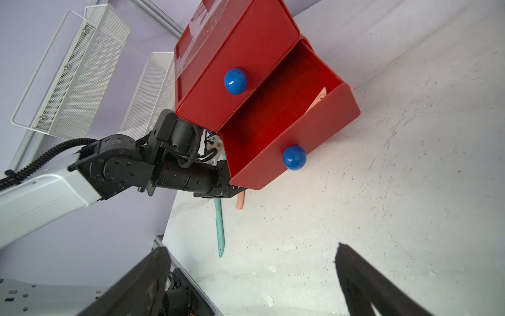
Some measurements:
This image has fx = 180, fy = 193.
1. Does the blue knob at pixel (235, 78) lie closer than 9 cm to the tips of the claw? (yes/no)
No.
